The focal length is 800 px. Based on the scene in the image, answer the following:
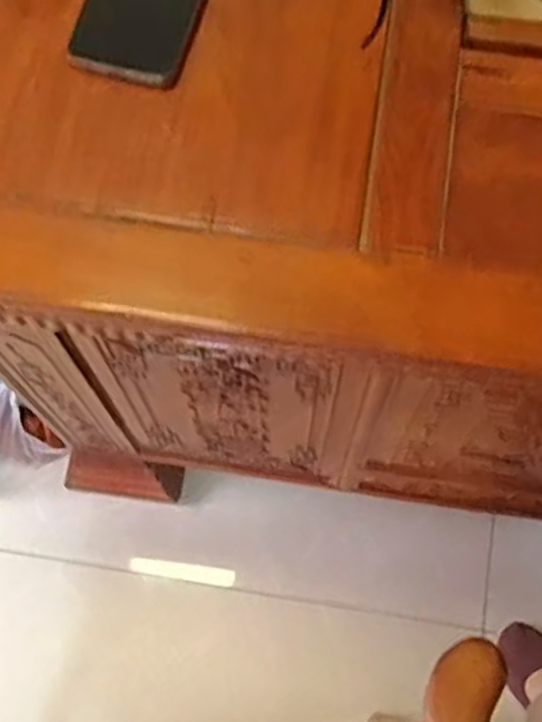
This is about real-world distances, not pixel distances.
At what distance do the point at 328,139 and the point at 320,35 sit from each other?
89mm

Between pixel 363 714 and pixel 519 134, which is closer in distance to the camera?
pixel 519 134

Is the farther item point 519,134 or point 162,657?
point 162,657

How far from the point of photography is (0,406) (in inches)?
41.22

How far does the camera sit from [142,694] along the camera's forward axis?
1101 mm

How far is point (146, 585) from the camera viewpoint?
114.6cm

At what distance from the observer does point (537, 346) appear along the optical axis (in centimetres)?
51.3

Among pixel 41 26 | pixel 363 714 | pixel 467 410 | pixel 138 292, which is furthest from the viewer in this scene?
pixel 363 714

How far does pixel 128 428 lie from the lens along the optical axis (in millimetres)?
940

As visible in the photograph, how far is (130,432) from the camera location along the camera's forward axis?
954 millimetres

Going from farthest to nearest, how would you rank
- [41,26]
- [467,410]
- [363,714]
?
[363,714]
[467,410]
[41,26]

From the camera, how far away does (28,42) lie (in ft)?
1.960

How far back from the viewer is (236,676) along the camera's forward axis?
1.113 meters

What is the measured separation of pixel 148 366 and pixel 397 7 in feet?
1.159

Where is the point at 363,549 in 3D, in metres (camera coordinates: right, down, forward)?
(0.135, 0.276, 1.145)

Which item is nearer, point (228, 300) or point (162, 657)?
point (228, 300)

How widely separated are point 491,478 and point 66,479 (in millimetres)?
621

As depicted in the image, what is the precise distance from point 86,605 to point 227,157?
78.8cm

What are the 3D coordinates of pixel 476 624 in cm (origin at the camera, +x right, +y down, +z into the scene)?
(30.0, 38.3, 113.1)

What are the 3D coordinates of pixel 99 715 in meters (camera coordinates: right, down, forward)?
(-0.240, 0.494, 1.078)

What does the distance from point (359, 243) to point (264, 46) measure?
16.7 centimetres

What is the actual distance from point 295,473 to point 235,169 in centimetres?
55.1

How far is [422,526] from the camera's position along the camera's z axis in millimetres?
1158
